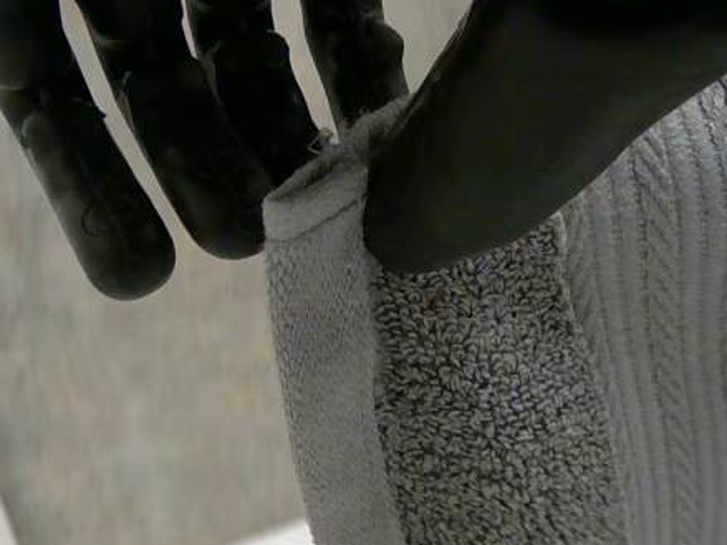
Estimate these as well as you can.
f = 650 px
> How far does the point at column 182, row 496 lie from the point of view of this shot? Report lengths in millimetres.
657 millimetres
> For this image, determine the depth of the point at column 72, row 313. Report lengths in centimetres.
62.5 centimetres
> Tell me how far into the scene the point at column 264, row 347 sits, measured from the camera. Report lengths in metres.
0.671 metres
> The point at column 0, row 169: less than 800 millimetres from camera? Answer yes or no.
yes
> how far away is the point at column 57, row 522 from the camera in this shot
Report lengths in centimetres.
62.8 centimetres
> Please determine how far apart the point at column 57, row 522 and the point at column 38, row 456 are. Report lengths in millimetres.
71 millimetres
